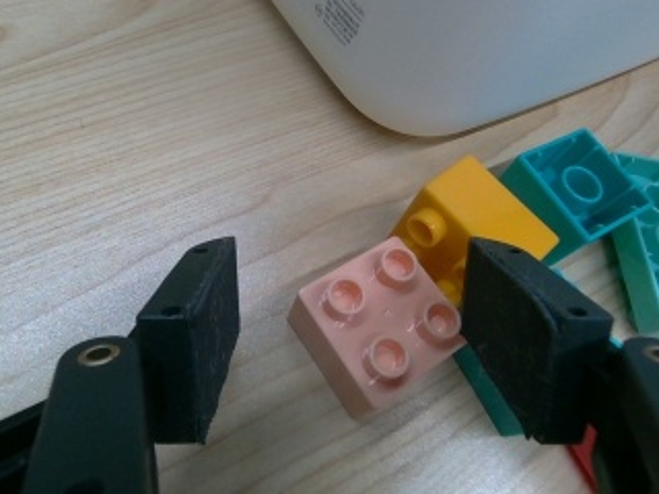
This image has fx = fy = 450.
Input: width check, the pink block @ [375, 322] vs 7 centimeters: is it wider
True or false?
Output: False
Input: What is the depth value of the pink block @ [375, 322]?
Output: Roughly 104 millimeters from the viewpoint.
